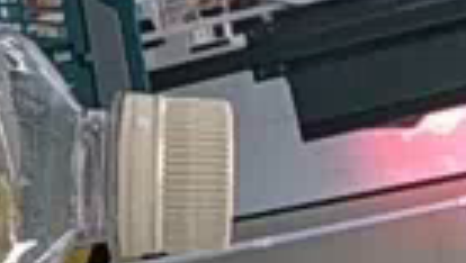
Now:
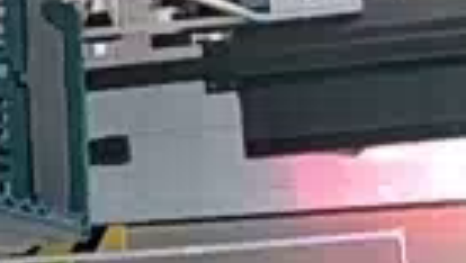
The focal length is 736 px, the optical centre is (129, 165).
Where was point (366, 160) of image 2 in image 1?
[426, 130]
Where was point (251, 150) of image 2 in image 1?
[307, 133]
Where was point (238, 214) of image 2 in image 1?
[301, 202]
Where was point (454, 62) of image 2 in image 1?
out of view
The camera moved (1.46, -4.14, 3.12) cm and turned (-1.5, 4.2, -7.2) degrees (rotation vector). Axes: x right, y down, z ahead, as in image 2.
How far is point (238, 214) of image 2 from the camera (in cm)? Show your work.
In image 1: (301, 202)
Lens distortion: small
Without the rotation = (301, 202) rotated by (1.5, -4.2, 7.2) degrees = (240, 200)
Shift in y = 200 − 214 = -14 px
Pixels from centre = 200 − 165 = 35 px
Depth = (focal length × move down − pixels from centre × move ahead) ÷ shift = (736 × (-4.14) − 35 × 3.12) ÷ (-14) = (-3047.04 − 109.2) ÷ (-14) = -3156.24 ÷ (-14) = 225.4 cm
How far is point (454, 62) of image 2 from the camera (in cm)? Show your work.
In image 1: out of view, so can't triangulate
Estimated depth ≈ 149.5 cm
